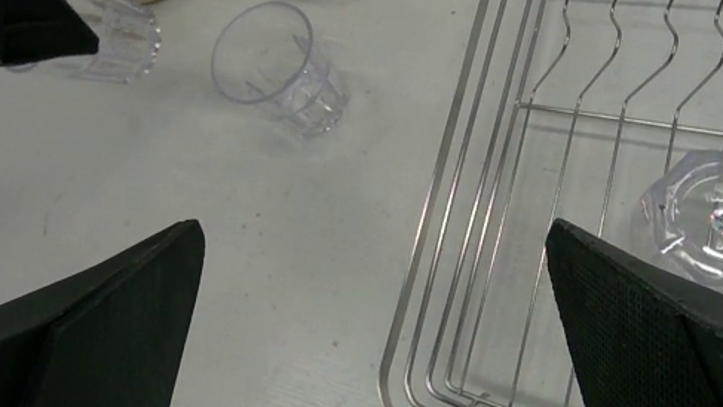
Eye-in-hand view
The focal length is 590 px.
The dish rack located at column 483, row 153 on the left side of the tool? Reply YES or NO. NO
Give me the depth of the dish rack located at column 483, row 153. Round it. 43 cm
